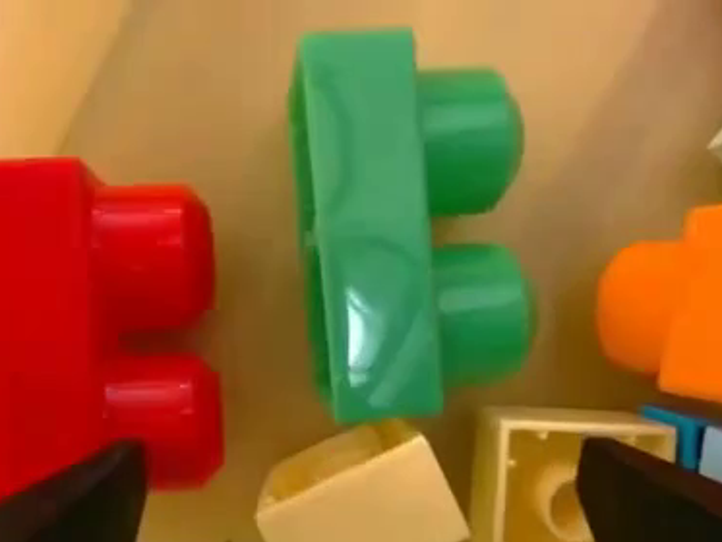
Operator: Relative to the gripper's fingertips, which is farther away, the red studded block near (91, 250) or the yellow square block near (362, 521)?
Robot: the red studded block
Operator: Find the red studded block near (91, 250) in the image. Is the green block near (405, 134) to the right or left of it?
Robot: right
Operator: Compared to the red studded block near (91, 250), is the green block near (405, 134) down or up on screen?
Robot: up
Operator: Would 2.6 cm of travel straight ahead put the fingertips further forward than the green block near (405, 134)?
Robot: yep
